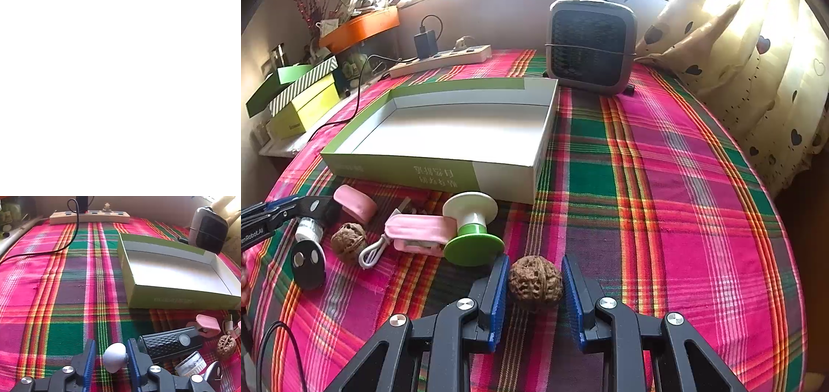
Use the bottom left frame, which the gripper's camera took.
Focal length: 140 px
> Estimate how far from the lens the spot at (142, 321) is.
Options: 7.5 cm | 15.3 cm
15.3 cm
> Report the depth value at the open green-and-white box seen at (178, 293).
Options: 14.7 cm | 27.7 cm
14.7 cm
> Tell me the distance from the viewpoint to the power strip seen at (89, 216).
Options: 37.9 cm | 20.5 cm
37.9 cm
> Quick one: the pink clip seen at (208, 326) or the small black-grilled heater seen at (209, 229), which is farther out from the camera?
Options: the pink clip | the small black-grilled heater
the small black-grilled heater
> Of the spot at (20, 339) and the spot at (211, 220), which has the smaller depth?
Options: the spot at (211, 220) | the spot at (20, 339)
the spot at (20, 339)
